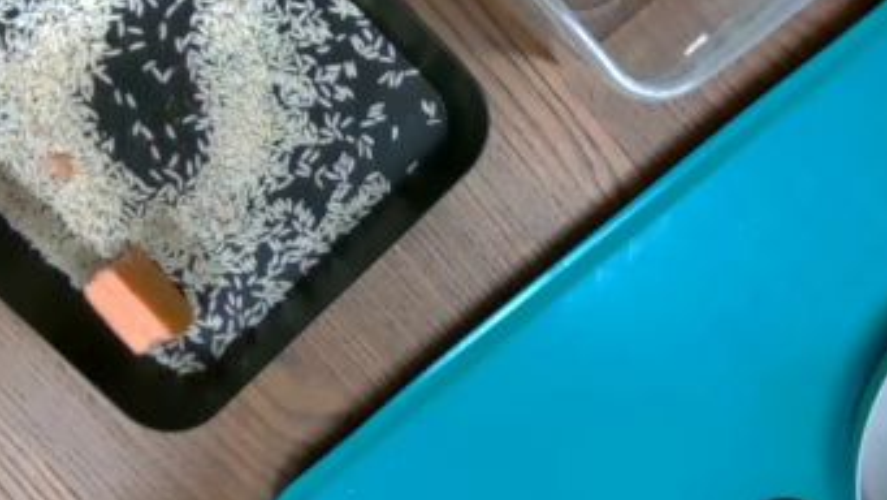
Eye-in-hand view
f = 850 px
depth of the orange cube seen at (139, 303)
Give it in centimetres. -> About 32.3 centimeters.
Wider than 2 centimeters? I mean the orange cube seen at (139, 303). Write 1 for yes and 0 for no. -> 1
